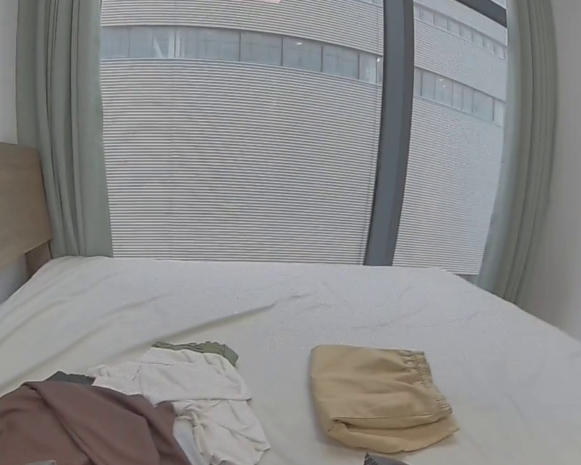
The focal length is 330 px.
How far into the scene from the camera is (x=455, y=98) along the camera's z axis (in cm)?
171.8

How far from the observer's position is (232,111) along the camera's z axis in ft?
4.84

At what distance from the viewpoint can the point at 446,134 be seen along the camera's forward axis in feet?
5.68

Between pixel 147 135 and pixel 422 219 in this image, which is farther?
pixel 422 219

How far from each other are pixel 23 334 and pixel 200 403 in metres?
0.48

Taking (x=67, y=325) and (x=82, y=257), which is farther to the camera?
(x=82, y=257)

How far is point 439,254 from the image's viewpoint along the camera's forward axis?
1.84m

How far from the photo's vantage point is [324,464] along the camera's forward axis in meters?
0.40

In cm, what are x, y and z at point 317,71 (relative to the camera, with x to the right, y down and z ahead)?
(15.3, -78.1, 158.9)

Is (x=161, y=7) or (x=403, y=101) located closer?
(x=161, y=7)

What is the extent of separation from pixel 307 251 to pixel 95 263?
1012 mm

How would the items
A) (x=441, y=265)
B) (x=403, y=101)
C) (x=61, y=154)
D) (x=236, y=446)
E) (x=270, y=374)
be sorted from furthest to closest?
(x=441, y=265) > (x=403, y=101) > (x=61, y=154) > (x=270, y=374) > (x=236, y=446)

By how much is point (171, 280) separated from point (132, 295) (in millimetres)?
193

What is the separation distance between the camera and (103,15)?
121.2 cm

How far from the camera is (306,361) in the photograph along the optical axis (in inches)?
26.14

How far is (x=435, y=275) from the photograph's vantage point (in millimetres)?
1627

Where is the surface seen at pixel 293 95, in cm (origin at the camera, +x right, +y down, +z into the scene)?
(3.1, -64.7, 156.5)

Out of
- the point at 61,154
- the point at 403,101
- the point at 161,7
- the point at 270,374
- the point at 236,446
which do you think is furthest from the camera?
the point at 403,101

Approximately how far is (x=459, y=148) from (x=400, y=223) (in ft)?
1.79

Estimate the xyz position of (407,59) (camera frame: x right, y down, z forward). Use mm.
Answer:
(596, -848, 1576)

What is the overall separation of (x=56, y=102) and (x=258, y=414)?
1292mm

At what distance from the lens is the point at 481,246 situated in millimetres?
1921

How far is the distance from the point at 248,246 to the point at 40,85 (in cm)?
114.7
